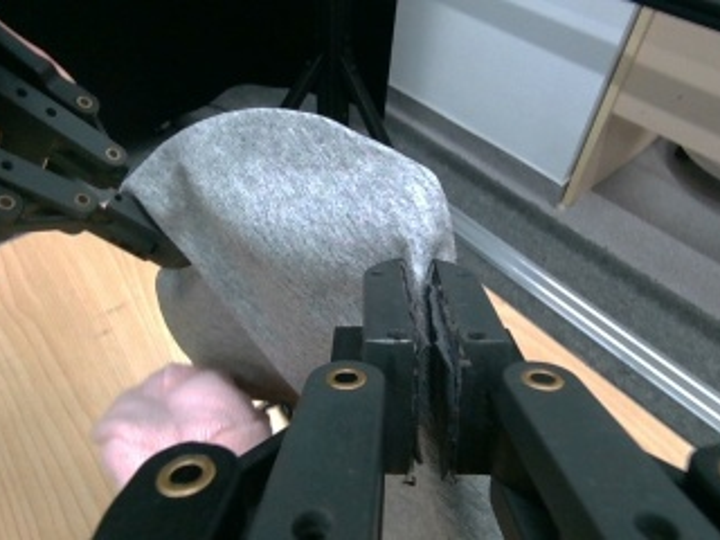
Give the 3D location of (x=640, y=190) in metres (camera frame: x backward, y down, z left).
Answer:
(-1.510, -0.252, -0.887)

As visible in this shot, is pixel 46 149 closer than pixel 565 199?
Yes

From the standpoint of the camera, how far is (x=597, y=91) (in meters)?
1.199

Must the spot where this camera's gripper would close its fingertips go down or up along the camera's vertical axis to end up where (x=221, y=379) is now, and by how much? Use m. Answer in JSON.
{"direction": "down", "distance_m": 0.040}

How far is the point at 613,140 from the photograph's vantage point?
137.8cm

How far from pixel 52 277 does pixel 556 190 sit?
1.322 m

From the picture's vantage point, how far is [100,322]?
0.438 m

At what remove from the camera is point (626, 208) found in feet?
4.772

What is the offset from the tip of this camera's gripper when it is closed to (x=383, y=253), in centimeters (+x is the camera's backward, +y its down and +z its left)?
(-1.1, -1.1, 0.6)

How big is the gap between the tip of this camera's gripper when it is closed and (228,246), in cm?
7.6

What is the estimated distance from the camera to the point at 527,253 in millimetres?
1321

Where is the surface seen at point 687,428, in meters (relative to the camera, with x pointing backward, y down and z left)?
(-1.000, 0.334, -0.690)

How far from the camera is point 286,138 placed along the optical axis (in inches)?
5.99

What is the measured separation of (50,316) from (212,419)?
0.340 meters

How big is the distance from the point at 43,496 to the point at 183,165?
0.303 meters

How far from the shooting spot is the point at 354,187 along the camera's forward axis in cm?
13.6

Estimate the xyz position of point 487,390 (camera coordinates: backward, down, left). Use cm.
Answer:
(-7.7, 1.9, -2.0)

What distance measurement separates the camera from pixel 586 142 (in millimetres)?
1303

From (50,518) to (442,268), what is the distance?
359 mm

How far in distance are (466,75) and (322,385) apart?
157.5 centimetres

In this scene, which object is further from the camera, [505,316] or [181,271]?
[505,316]

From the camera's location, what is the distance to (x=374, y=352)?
7.8 cm

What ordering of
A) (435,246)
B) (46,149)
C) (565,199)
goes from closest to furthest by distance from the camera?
(435,246) < (46,149) < (565,199)

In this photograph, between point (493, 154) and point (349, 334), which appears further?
point (493, 154)

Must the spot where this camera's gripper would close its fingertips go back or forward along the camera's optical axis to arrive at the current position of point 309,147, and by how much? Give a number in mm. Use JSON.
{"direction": "forward", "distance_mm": 36}

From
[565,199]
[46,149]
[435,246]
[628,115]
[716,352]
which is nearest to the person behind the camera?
[435,246]

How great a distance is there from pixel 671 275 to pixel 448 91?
0.854 m
